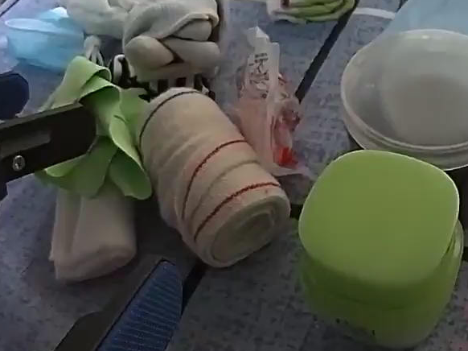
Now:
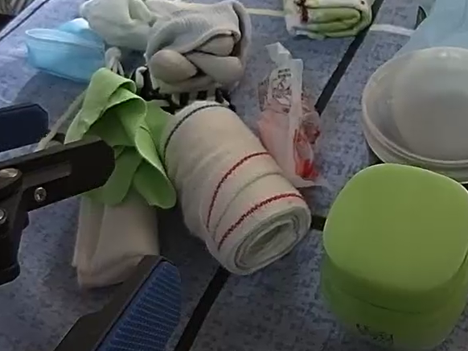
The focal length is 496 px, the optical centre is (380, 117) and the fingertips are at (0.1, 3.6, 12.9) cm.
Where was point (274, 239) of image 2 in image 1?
[252, 230]
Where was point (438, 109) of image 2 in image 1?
[420, 93]
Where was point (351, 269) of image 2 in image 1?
[329, 261]
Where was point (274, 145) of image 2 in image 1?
[252, 132]
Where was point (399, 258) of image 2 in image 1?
[377, 248]
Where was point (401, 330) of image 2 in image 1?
[383, 325]
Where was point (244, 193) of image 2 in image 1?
[220, 182]
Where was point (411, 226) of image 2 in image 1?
[390, 215]
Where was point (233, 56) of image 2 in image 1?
[211, 42]
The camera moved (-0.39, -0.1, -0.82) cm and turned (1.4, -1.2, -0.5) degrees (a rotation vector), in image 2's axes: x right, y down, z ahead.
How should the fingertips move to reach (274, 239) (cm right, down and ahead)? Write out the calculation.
In image 1: (252, 230)
Lens distortion: too large to triangulate
Depth by eye: about 20.1 cm
Right of the camera: about -4.5 cm
Down from the camera: about 5.1 cm
From the fingertips = (right, down, depth) - fingertips = (-4.5, 5.1, 20.1) - (0.1, 3.6, 12.9) = (-4.6, 1.5, 7.2) cm
Between the fingers? no
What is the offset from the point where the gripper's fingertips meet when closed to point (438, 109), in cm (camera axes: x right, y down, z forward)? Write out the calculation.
In image 1: (420, 93)
Lens distortion: small
Without the rotation = (420, 93) rotated by (-1.4, 1.2, 0.5) degrees = (431, 105)
Parallax in x = 431 - 438 = -7 px, too small to triangulate
Depth by eye: about 19.8 cm
Right of the camera = (x - centre x) * depth / focal length = (438 - 380) * 19.8 / 496 = 2.3 cm
Down from the camera = (y - centre y) * depth / focal length = (109 - 117) * 19.8 / 496 = -0.3 cm
From the fingertips = (right, down, depth) - fingertips = (2.3, -0.3, 19.8) - (0.1, 3.6, 12.9) = (2.2, -3.9, 6.9) cm
Between the fingers? no
